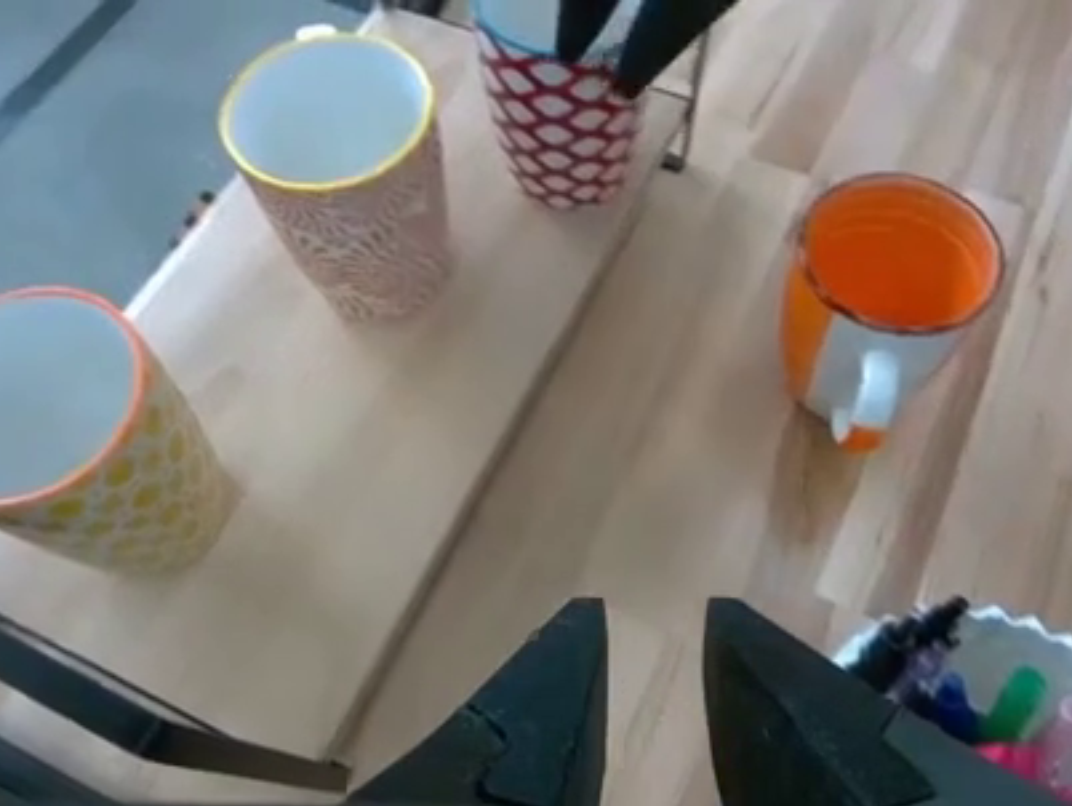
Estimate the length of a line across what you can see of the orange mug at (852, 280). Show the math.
Physical size ≈ 8.0 cm
Edges: (796, 236), (944, 354)
Apparent size = √((944 - 796)² + (354 - 236)²) = 189 px
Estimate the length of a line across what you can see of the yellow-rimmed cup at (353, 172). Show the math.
Physical size ≈ 7.6 cm
Edges: (274, 222), (435, 123)
Apparent size = √((435 - 274)² + (222 - 123)²) = 189 px
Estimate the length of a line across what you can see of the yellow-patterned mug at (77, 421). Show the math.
Physical size ≈ 8.1 cm
Edges: (23, 537), (125, 319)
Apparent size = √((125 - 23)² + (537 - 319)²) = 241 px
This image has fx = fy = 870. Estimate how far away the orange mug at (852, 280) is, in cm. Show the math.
Depth = focal length · physical size / apparent size = 870 · 8.0 / 189 = 36.8 cm
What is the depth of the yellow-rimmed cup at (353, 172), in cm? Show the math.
Depth = focal length · physical size / apparent size = 870 · 7.6 / 189 = 35.0 cm
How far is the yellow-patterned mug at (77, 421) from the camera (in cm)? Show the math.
Depth = focal length · physical size / apparent size = 870 · 8.1 / 241 = 29.2 cm
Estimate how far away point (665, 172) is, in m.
0.521
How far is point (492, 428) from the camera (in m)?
0.402
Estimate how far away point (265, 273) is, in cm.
43.7
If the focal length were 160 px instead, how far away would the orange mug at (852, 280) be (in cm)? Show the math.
Depth = focal length · physical size / apparent size = 160 · 8.0 / 189 = 6.8 cm
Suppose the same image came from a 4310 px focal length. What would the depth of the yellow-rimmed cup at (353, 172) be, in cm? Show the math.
Depth = focal length · physical size / apparent size = 4310 · 7.6 / 189 = 173.3 cm
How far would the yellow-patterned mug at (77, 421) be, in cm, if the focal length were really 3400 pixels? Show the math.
Depth = focal length · physical size / apparent size = 3400 · 8.1 / 241 = 114.3 cm
